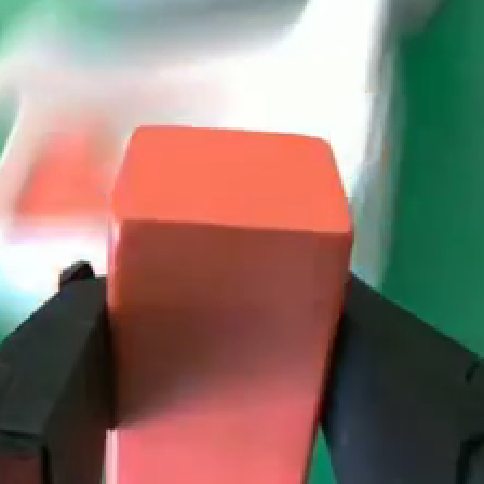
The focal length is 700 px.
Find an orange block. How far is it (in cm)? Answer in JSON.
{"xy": [230, 199], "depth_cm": 8.6}
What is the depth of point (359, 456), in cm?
8.3
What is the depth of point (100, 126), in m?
0.411
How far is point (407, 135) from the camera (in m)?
0.365
